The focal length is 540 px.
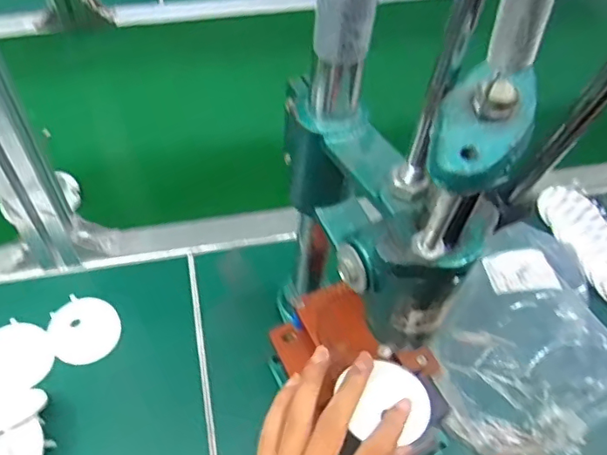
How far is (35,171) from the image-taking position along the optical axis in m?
0.435

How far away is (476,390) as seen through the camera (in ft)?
1.592

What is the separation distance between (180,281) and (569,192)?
1.412ft

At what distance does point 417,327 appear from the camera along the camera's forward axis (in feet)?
0.959

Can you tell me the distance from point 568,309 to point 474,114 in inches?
12.36

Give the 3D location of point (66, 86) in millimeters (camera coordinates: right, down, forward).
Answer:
(-403, -239, 910)

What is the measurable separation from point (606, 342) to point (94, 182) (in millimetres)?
884

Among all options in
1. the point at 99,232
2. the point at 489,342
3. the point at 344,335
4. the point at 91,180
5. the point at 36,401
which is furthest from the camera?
the point at 91,180

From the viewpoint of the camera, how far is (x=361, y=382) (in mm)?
340

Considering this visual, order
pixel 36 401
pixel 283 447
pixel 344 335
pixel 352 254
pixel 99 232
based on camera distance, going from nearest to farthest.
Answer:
pixel 352 254 < pixel 283 447 < pixel 344 335 < pixel 36 401 < pixel 99 232

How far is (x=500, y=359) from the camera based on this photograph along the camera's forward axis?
0.493 metres

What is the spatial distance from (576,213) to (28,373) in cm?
56.7

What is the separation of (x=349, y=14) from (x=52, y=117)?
2.724ft

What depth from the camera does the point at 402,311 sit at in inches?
11.22

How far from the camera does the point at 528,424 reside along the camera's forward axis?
46.7 cm

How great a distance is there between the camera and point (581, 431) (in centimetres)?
45.4

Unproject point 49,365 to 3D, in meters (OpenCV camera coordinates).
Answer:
(-0.228, 0.124, 0.478)

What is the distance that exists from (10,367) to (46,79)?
0.587 meters

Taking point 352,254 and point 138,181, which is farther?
point 138,181

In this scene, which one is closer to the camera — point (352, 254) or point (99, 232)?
point (352, 254)

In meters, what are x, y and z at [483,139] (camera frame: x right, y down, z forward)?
(0.062, -0.030, 0.190)

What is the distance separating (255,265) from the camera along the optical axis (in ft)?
1.771
